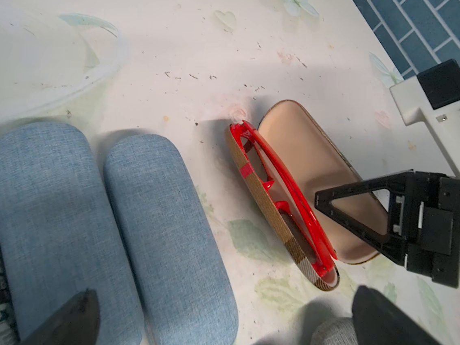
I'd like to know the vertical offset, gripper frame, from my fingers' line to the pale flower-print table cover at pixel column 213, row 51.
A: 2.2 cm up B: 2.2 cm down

A

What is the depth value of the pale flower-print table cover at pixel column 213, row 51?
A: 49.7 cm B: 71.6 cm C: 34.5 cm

C

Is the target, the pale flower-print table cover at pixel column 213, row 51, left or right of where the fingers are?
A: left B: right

A

